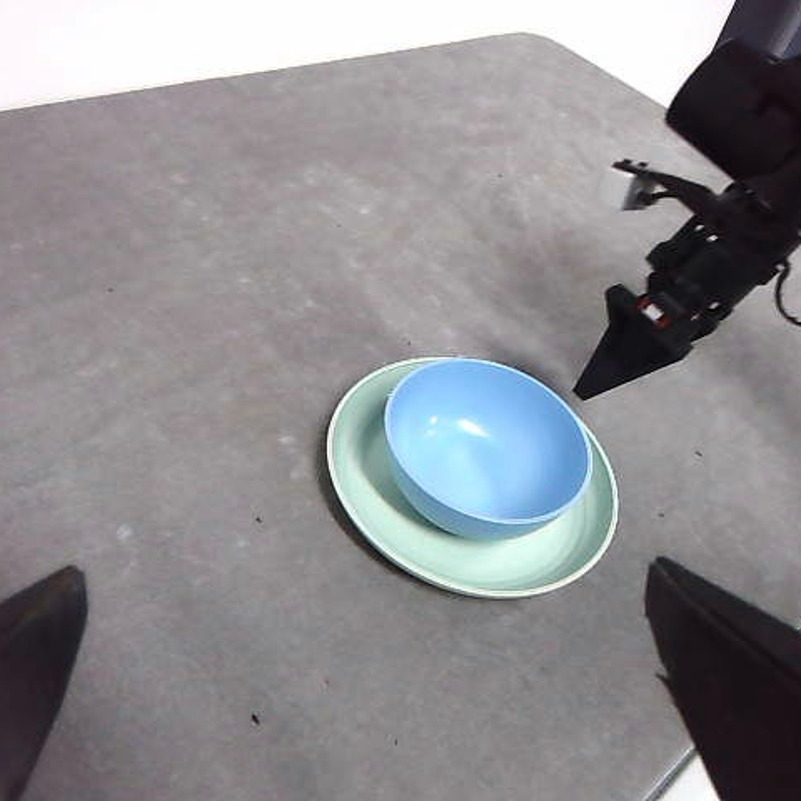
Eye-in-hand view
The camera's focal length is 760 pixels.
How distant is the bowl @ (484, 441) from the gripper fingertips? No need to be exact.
17 in.
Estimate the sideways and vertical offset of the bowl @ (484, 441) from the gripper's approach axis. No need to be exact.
3 in to the right; 6 in down.
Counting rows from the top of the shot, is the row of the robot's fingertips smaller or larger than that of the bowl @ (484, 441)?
Larger.
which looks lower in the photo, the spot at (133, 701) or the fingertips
The spot at (133, 701).
